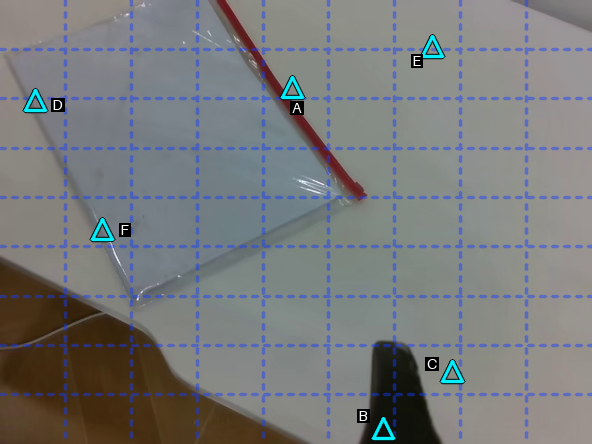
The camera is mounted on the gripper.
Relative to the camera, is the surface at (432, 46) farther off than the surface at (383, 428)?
yes

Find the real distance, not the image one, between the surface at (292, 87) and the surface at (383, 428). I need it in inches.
about 21.4 inches

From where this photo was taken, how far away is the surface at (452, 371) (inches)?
about 18.6 inches

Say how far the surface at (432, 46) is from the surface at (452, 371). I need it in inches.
about 14.8 inches

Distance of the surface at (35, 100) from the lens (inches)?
about 22.0 inches

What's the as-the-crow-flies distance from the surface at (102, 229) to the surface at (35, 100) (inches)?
about 6.4 inches

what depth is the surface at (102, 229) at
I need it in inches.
about 19.7 inches

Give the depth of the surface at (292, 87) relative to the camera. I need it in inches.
about 23.7 inches

